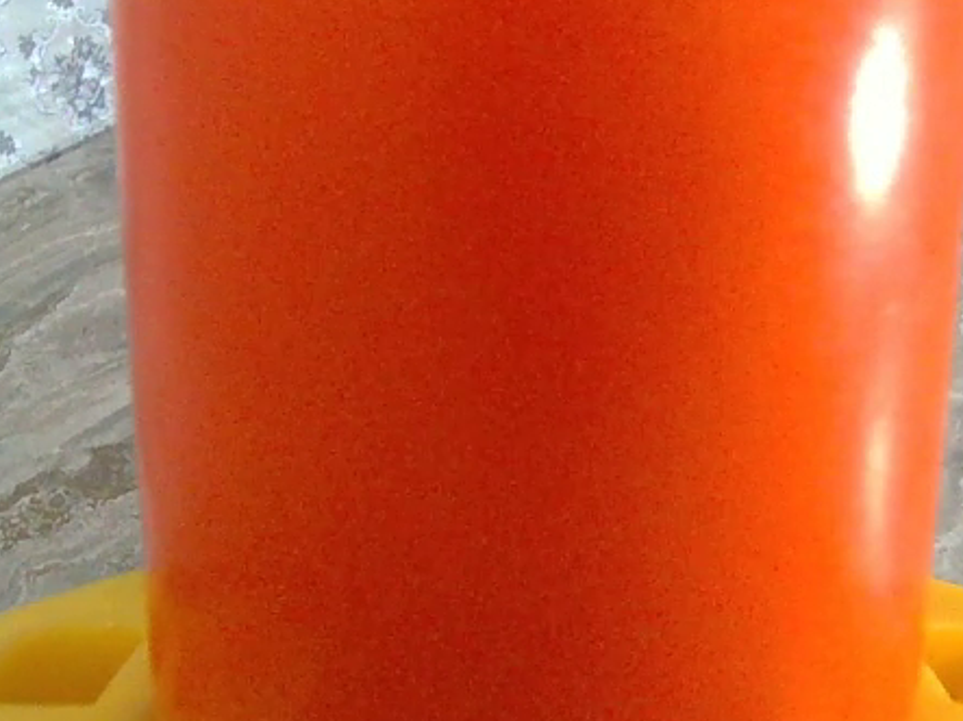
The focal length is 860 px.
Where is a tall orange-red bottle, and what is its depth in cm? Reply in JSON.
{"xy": [546, 66], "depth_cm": 4.0}
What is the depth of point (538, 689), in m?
0.046
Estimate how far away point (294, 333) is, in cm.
4.5
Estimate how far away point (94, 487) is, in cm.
28.5
